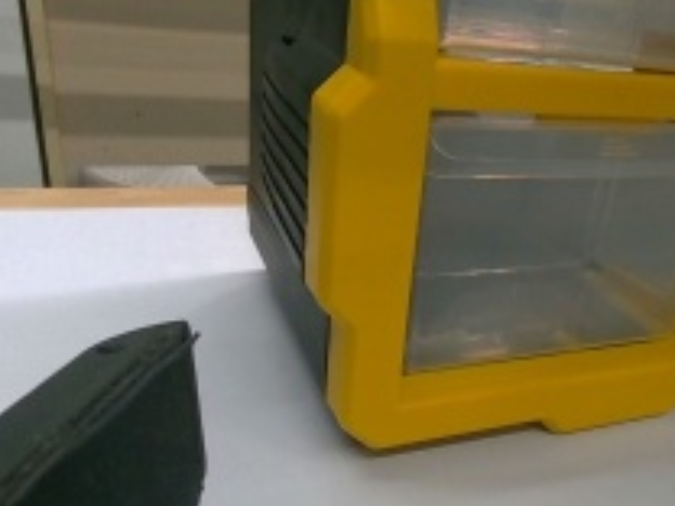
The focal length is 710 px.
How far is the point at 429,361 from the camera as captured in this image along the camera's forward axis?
0.725ft

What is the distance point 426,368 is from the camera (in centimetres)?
22.0

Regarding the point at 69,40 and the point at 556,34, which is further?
the point at 69,40

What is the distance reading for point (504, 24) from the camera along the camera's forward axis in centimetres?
18.1

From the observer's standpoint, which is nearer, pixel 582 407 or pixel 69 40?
pixel 582 407

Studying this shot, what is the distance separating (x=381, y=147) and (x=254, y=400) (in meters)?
0.112

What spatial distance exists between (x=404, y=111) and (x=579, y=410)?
124mm

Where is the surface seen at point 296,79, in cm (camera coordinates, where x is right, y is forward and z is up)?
(-1.1, 22.5, 5.3)

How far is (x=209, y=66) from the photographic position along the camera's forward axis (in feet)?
4.571

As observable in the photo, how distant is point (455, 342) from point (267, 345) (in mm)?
86

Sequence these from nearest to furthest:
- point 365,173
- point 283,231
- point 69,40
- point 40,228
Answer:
point 365,173 → point 283,231 → point 40,228 → point 69,40

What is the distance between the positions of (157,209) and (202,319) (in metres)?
0.130

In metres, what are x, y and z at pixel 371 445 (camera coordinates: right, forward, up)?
(0.010, 0.209, -0.058)

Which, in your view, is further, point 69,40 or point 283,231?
point 69,40

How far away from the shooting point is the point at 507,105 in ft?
0.600

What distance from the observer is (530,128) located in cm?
18.7

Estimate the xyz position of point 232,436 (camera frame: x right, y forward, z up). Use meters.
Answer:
(-0.033, 0.227, -0.058)

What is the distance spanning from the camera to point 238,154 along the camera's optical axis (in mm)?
1476

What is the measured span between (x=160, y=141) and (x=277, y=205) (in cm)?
121.4

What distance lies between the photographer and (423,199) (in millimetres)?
194

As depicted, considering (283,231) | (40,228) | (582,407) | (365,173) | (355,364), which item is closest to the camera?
(365,173)

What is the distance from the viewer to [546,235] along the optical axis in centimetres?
21.6

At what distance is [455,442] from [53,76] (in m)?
1.269
